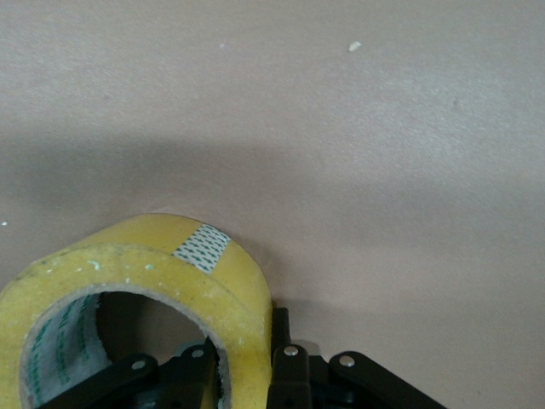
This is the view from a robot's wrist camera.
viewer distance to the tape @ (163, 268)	0.109m
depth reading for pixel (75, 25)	0.131m
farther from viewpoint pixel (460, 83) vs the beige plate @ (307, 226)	no beige plate visible
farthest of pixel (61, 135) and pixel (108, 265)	pixel (61, 135)
